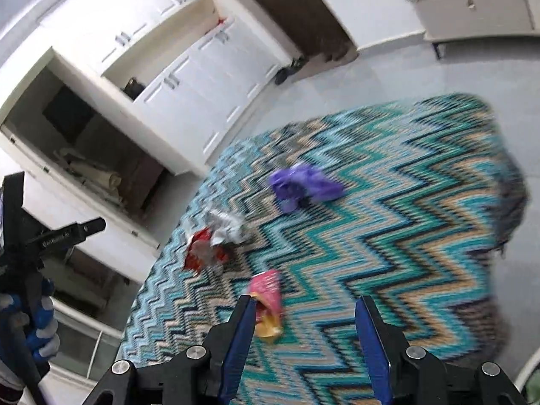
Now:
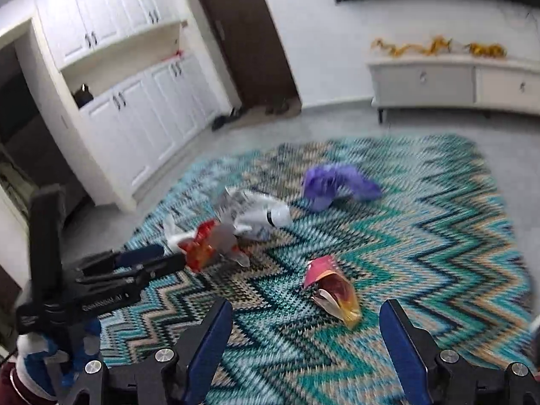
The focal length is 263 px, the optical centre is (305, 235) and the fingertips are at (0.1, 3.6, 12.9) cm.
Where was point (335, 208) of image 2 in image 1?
[303, 209]
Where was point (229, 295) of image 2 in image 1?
[217, 292]
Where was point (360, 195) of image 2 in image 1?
[320, 197]
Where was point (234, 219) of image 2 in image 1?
[213, 232]
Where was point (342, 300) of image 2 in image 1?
[268, 319]
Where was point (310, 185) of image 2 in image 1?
[277, 191]
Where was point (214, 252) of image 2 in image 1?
[202, 260]
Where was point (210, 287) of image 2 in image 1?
[209, 283]
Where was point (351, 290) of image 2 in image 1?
[274, 310]
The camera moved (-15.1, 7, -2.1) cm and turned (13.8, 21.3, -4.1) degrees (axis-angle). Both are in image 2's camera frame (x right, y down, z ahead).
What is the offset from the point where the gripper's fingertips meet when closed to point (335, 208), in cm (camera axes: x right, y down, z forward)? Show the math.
Same point in image 1: (303, 209)
Lens distortion: small
Corrected for the turn = (303, 209) rotated by (-13.8, -21.3, 4.1) degrees = (199, 270)
Parallax in x = 199 − 335 = -136 px
Pixels from centre = 199 − 305 = -106 px
Depth = (focal length × move right − pixels from centre × move ahead) ÷ parallax = (263 × (-15.1) − (-106) × (-2.1)) ÷ (-136) = (-3971.3 − 222.6) ÷ (-136) = -4193.9 ÷ (-136) = 30.8 cm
Right of the camera = (x − centre x) × depth ÷ focal length = (335 − 305) × 30.8 ÷ 263 = 3.5 cm
Down from the camera = (y − centre y) × depth ÷ focal length = (208 − 235) × 30.8 ÷ 263 = -3.2 cm
Offset = (right, down, depth) − fingertips = (3.5, -3.2, 30.8) − (0.1, 3.6, 12.9) = (3.4, -6.8, 17.9) cm
Between the fingers? no
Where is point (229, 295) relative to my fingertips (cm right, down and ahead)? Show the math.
Same point in image 1: (217, 292)
Lens distortion: small
Corrected for the turn = (217, 292) rotated by (-13.8, -21.3, 4.1) degrees = (59, 376)
Parallax in x = 59 − 229 = -170 px
Pixels from centre = 59 − 305 = -246 px
Depth = (focal length × move right − pixels from centre × move ahead) ÷ parallax = (263 × (-15.1) − (-246) × (-2.1)) ÷ (-170) = (-3971.3 − 516.6) ÷ (-170) = -4487.9 ÷ (-170) = 26.4 cm
Right of the camera ≈ -8.0 cm
Down from the camera ≈ 6.3 cm
Offset = (right, down, depth) − fingertips = (-8.0, 6.3, 26.4) − (0.1, 3.6, 12.9) = (-8.1, 2.7, 13.5) cm
Between the fingers? no
